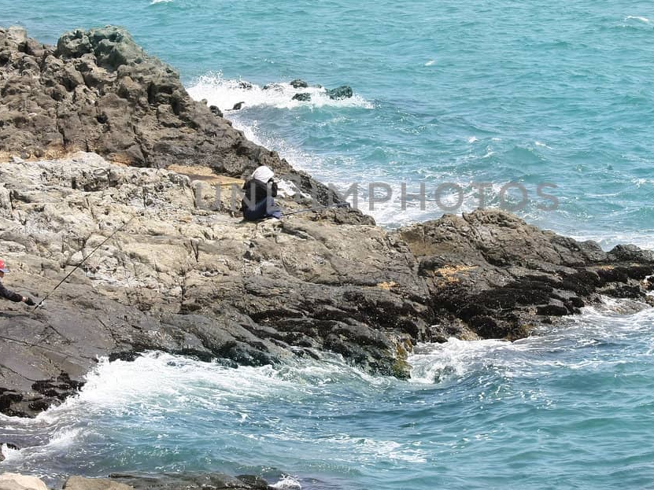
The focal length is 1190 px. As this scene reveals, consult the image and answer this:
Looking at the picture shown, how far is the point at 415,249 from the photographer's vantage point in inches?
1213

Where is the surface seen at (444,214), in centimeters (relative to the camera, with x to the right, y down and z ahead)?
(366, -96, 3697)

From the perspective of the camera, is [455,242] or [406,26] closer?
[455,242]

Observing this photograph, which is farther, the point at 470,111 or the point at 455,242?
the point at 470,111

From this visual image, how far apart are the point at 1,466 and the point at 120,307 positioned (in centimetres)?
596

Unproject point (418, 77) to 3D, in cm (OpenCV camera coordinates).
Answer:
(427, -785, 5527)

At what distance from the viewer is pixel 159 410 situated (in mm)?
23580

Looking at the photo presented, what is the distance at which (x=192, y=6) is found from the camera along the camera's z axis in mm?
71697

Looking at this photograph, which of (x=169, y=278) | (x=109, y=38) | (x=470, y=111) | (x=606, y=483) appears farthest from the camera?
(x=470, y=111)

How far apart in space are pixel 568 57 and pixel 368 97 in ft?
46.3

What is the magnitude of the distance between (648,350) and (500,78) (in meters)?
29.3

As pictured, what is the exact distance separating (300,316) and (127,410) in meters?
5.08

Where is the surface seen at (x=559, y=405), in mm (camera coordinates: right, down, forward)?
(5073, 3504, 25964)

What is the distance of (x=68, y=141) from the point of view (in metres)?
35.2

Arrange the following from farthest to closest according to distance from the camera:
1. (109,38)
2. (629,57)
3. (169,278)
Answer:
(629,57) → (109,38) → (169,278)

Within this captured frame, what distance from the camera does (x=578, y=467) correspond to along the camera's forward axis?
2380 cm

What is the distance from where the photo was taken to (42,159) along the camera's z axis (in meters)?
34.0

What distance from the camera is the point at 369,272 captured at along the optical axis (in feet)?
94.7

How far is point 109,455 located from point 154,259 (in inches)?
275

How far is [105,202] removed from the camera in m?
29.9

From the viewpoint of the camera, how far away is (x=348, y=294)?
91.8 feet

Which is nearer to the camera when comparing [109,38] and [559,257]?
[559,257]

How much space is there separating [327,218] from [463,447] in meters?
9.81
